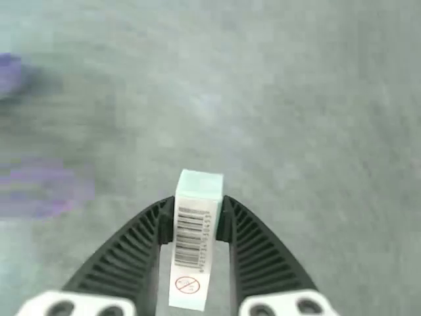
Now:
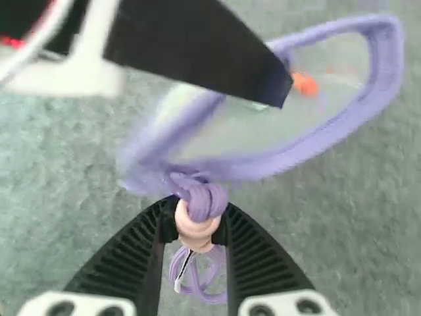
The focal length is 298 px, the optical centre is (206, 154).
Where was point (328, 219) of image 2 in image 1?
[326, 166]
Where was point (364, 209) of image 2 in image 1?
[365, 143]
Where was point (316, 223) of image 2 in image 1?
[313, 175]
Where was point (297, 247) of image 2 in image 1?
[297, 206]
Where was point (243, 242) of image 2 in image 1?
on the gripper
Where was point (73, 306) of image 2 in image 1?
on the gripper
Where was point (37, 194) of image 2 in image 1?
[16, 229]
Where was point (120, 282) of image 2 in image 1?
on the gripper
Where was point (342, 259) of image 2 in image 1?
[350, 205]
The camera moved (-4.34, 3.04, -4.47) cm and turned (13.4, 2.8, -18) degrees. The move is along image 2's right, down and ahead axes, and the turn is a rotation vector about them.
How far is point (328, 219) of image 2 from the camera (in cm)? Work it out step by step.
Same point in image 1: (326, 166)
Lens distortion: small
With the camera's turn undone = (326, 166) rotated by (-13.4, -2.8, 18) degrees = (294, 272)
Disparity in y = 272 − 219 = 53 px
Pixels from centre = 272 − 154 = 118 px
Depth = (focal length × move down − pixels from centre × move ahead) / disparity = (298 × 3.04 − 118 × (-4.47)) / 53 = (905.92 − (-527.46)) / 53 = 1433.38 / 53 = 27.0 cm
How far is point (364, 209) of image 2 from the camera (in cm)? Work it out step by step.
Same point in image 1: (365, 143)
Lens distortion: small
With the camera's turn undone = (365, 143) rotated by (-13.4, -2.8, 18) degrees = (337, 260)
Disparity in y = 260 − 209 = 51 px
Pixels from centre = 260 − 154 = 106 px
Depth = (focal length × move down − pixels from centre × move ahead) / disparity = (298 × 3.04 − 106 × (-4.47)) / 51 = (905.92 − (-473.82)) / 51 = 1379.74 / 51 = 27.1 cm
